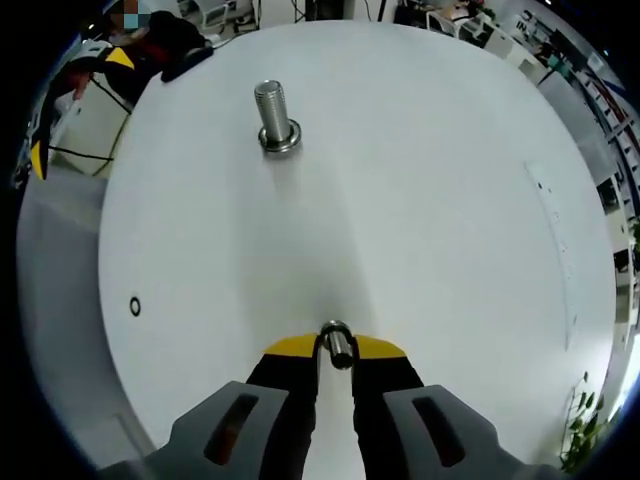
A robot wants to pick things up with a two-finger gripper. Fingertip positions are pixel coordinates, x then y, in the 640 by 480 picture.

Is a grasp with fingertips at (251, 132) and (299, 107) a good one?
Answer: Yes

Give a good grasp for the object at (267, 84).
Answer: [[253, 114], [300, 119]]

